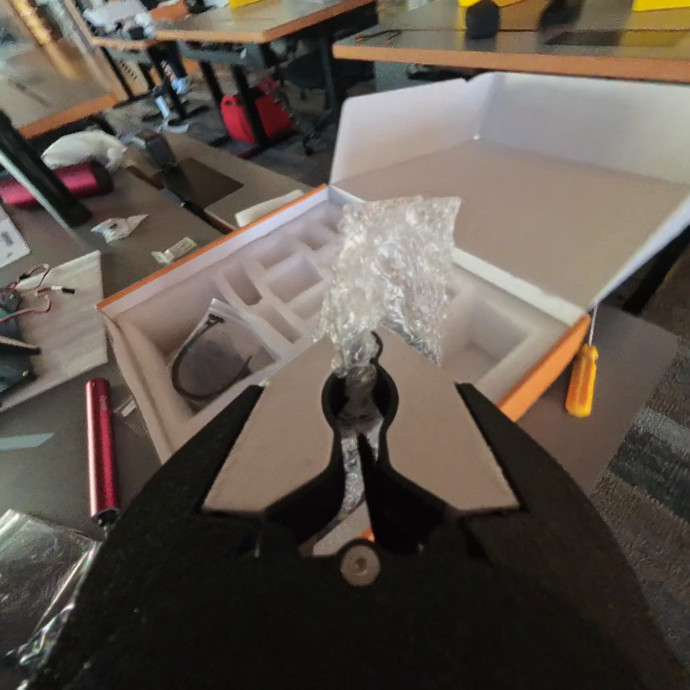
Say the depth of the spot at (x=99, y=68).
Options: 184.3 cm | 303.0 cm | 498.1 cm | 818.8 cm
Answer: 498.1 cm
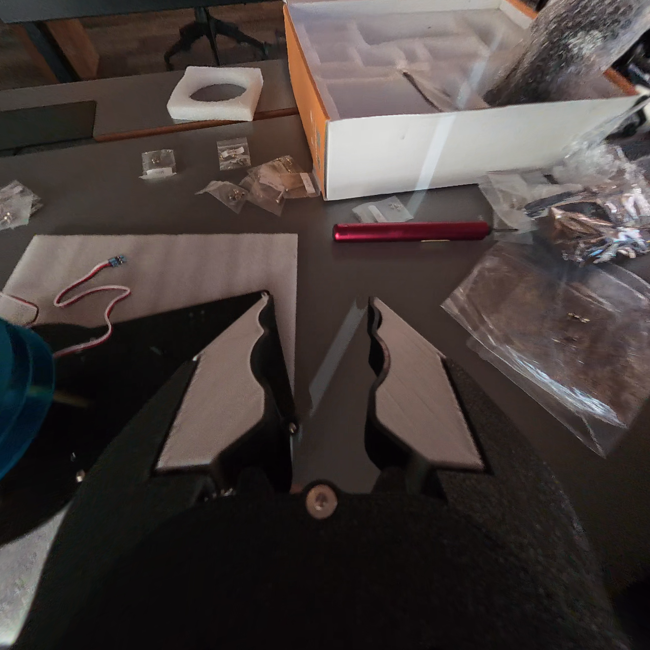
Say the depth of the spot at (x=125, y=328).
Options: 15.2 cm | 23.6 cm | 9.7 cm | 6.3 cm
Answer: 23.6 cm
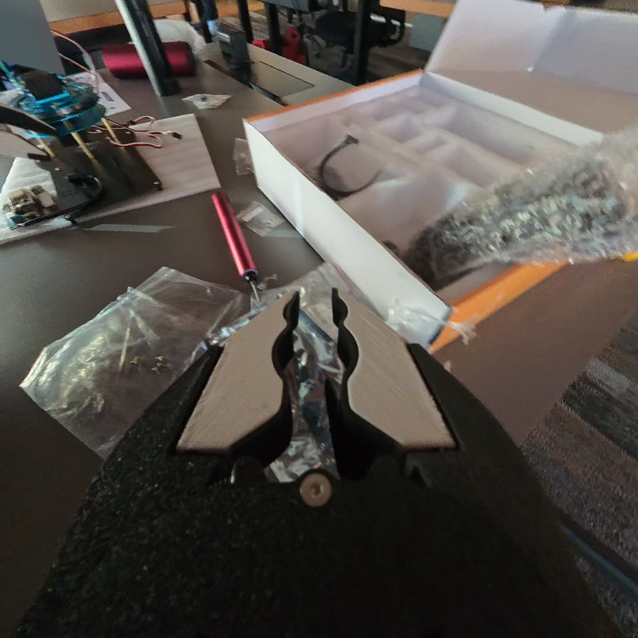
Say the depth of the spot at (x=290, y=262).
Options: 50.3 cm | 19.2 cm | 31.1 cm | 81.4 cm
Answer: 31.1 cm
